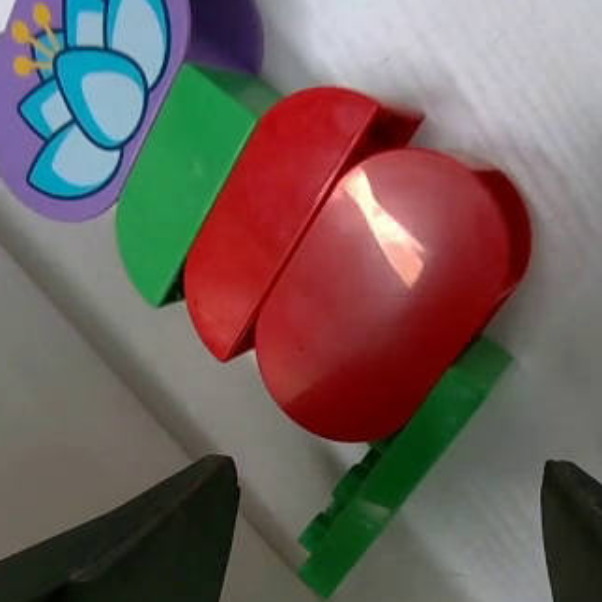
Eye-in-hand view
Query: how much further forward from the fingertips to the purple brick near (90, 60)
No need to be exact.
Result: 0.06 m
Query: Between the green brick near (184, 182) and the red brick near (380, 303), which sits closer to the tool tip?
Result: The red brick
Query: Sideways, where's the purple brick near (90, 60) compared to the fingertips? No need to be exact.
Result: Left: 0.06 m
